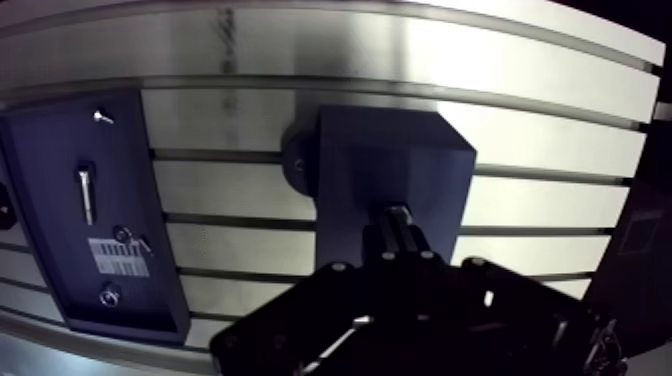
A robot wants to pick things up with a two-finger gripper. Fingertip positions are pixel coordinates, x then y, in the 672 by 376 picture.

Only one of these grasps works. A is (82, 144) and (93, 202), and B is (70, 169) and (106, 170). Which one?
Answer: B

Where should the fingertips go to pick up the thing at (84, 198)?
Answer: [[72, 190], [108, 196]]

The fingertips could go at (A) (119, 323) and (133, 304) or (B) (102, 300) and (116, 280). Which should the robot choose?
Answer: B

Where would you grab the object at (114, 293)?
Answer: [[84, 285], [141, 298]]

